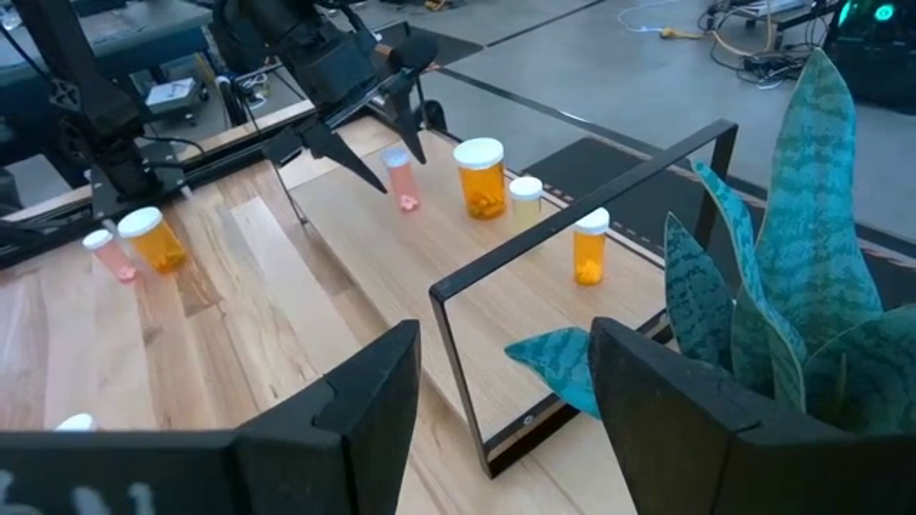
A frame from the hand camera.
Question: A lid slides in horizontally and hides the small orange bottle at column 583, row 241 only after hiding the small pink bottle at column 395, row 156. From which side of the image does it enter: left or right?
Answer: left

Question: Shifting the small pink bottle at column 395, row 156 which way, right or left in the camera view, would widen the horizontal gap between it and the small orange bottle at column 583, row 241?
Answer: left

